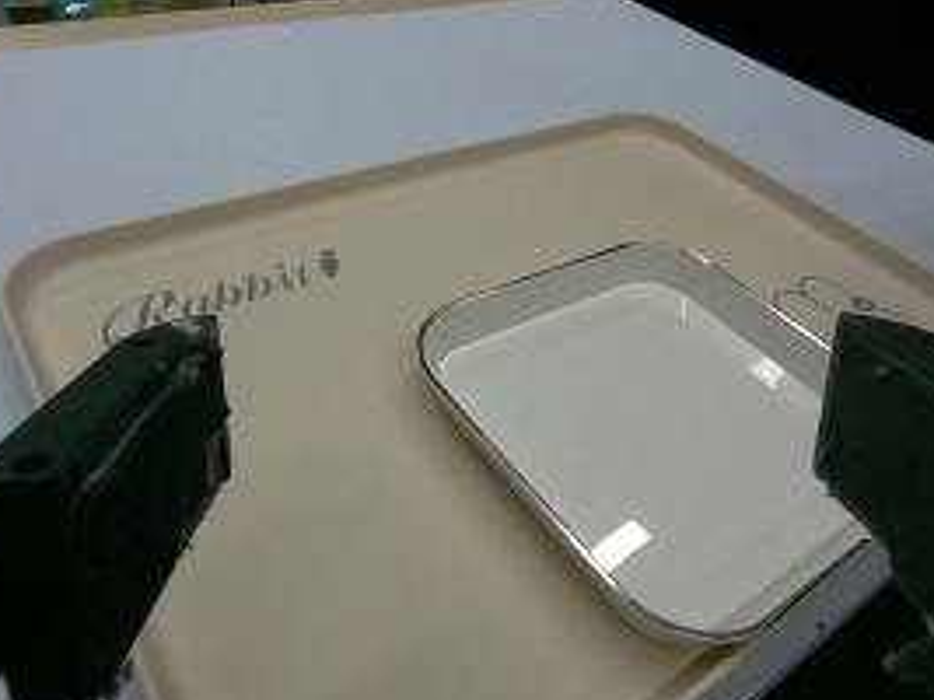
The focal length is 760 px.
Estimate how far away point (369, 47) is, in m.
0.531
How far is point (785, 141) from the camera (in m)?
0.492
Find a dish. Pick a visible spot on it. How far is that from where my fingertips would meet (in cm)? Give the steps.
Where the fingertips would meet: pixel (530, 351), depth ≈ 11.4 cm
Dish: pixel (634, 421), depth ≈ 28.7 cm
Forward = object depth − fingertip depth = 28.7 − 11.4 = 17.3 cm
Right of the fingertips ≈ 5.4 cm
Down from the fingertips ≈ 3.8 cm
Straight-line distance = √(forward² + right² + down²) = √(17.3² + 5.4² + 3.8²) = 18.5 cm
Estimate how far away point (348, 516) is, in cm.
23.9
